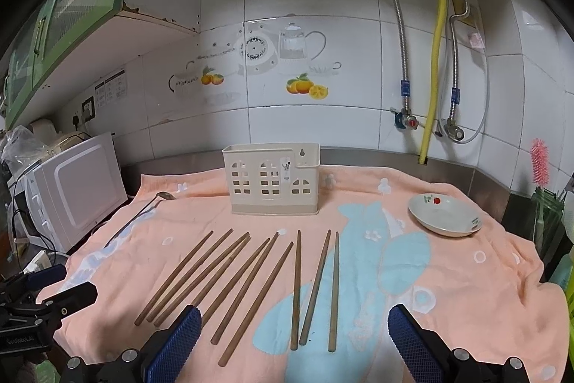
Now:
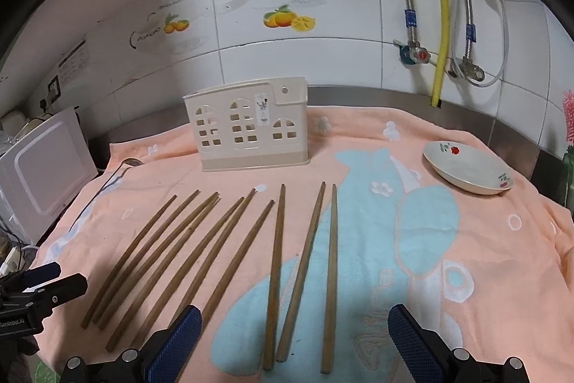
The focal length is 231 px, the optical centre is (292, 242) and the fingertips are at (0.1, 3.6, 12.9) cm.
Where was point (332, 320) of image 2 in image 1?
[335, 321]
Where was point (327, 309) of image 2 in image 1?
[331, 314]
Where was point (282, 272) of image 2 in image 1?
[301, 291]
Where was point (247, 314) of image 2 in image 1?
[278, 317]
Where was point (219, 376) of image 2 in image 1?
[259, 355]
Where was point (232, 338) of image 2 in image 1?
[268, 331]
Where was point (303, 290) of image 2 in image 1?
[315, 303]
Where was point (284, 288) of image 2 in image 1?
[303, 302]
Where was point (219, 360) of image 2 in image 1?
[259, 345]
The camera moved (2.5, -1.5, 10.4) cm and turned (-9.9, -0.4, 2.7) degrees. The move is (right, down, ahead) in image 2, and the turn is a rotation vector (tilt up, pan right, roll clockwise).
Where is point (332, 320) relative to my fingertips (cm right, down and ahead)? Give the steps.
In image 1: (335, 321)
Lens distortion: small
With the camera's turn undone = (335, 321) rotated by (9.9, 0.4, -2.7) degrees = (337, 277)
Disparity in y = 277 - 320 = -43 px
Pixels from centre = 277 - 242 = 35 px
Depth = (focal length * move down - pixels from centre * move ahead) / disparity = (231 * (-1.5) - 35 * 10.4) / (-43) = (-346.5 - 364) / (-43) = -710.5 / (-43) = 16.5 cm
Right of the camera ~ 3.0 cm
Down from the camera ~ 5.9 cm
From the fingertips = (right, down, depth) - fingertips = (3.0, 5.9, 16.5) - (0.1, 3.6, 12.9) = (2.9, 2.3, 3.6) cm
Between the fingers? no
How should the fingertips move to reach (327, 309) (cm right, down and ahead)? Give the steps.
In image 1: (331, 314)
Lens distortion: too large to triangulate
Depth ~ 17.9 cm
Right of the camera ~ 2.8 cm
Down from the camera ~ 5.4 cm
From the fingertips = (right, down, depth) - fingertips = (2.8, 5.4, 17.9) - (0.1, 3.6, 12.9) = (2.7, 1.8, 5.0) cm
Between the fingers? no
